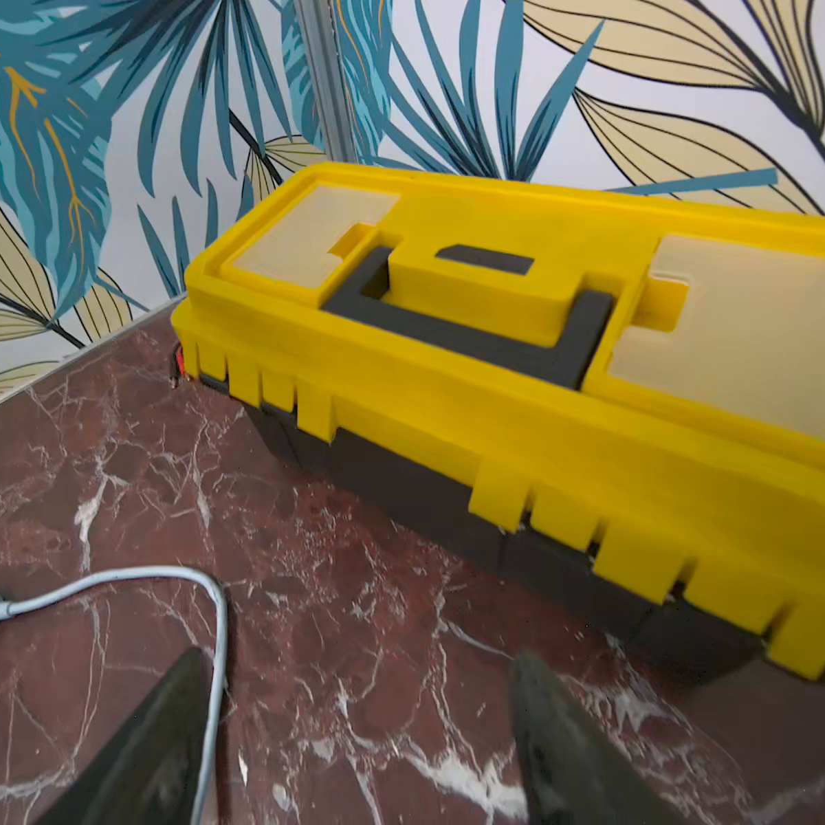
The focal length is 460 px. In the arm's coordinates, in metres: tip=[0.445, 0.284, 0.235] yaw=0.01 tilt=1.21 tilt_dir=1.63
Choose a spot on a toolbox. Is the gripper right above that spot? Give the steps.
Toolbox: at (634, 442)
Where the gripper would land: (411, 791)
Error right in the image ≈ 0.091 m
Error up in the image ≈ 0.072 m
Image right, in the arm's axes = (cos(yaw), sin(yaw)) = (cos(0.01), sin(0.01)) = (1.000, 0.010)
Image up, in the arm's axes = (-sin(yaw), cos(yaw)) = (-0.010, 1.000)
Move = error right · image right + error up · image up = 0.091 · (1.000, 0.010) + 0.072 · (-0.010, 1.000) = (0.090, 0.073) m
Target = tip + move = (0.445, 0.284) + (0.090, 0.073) = (0.535, 0.357) m
Length of the move = √(0.090² + 0.073²) = 0.116 m
Lined up (within 0.02 m)? 0.116 ≥ 0.02, so no
